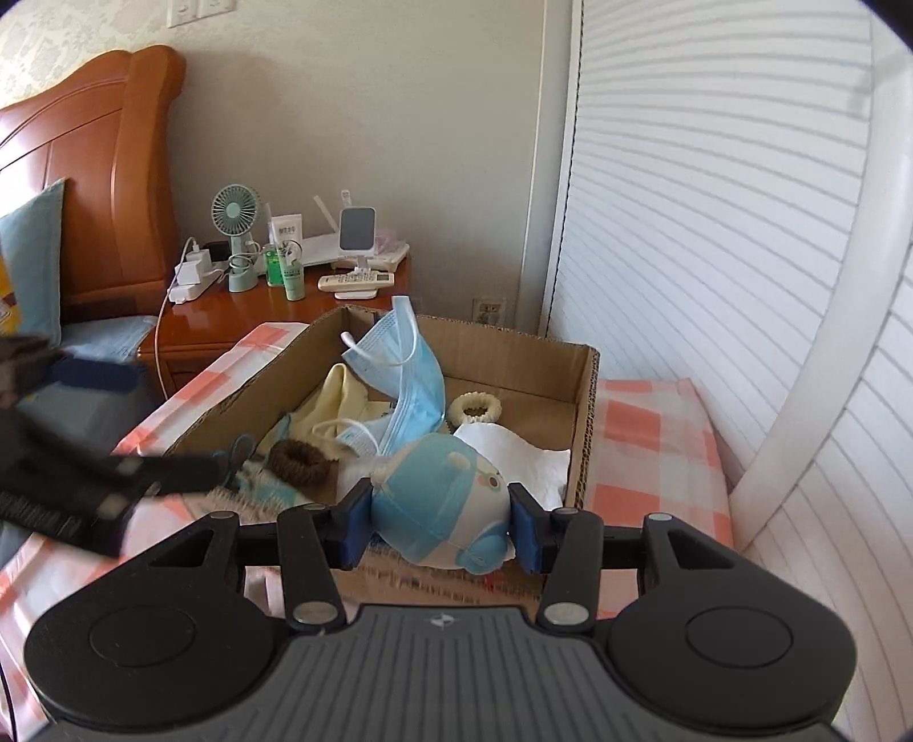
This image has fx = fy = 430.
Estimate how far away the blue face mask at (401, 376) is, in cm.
34.0
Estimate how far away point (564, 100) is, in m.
0.733
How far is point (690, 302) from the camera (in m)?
0.437
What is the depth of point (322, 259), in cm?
80.3
